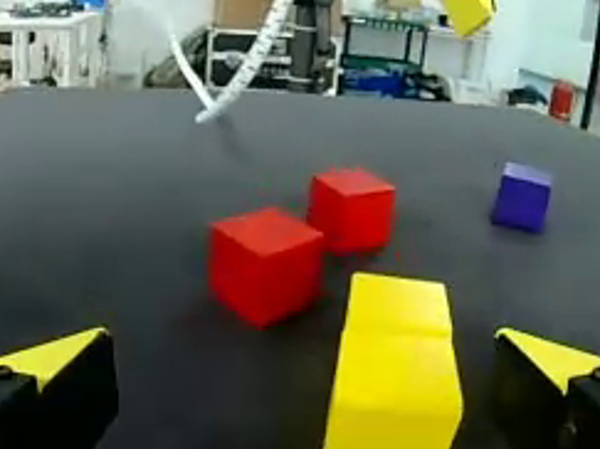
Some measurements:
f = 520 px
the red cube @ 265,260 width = 4.0 cm
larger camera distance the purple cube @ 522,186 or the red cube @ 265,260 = the purple cube
